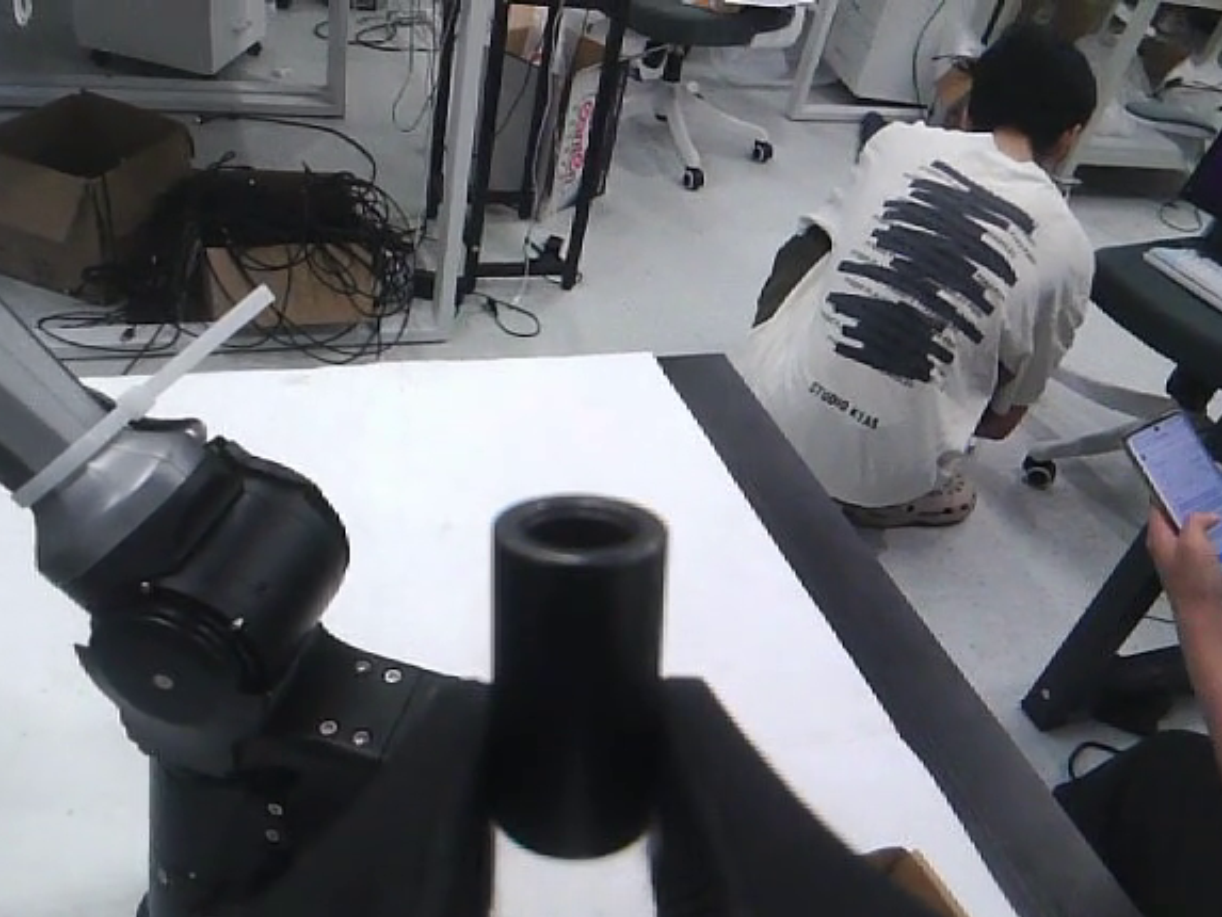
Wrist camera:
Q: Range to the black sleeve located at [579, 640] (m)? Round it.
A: 0.10m
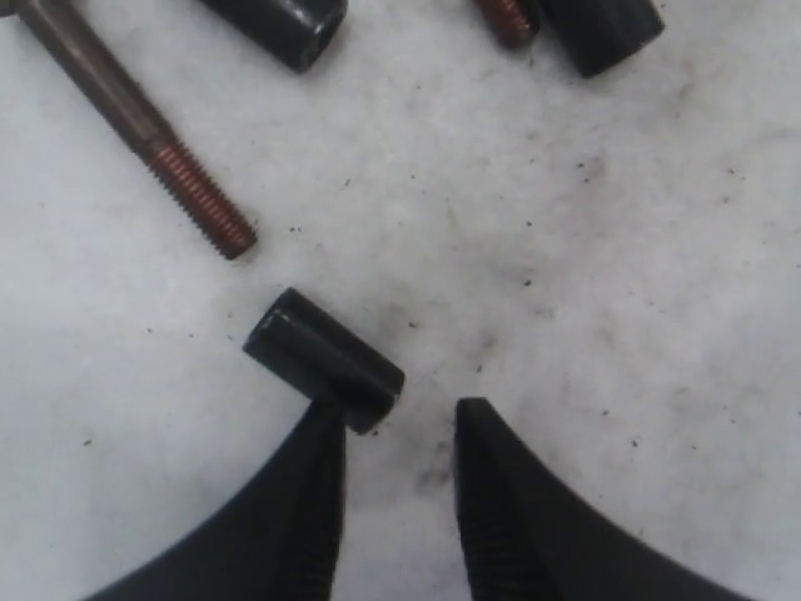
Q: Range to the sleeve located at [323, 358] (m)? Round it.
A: 0.13m
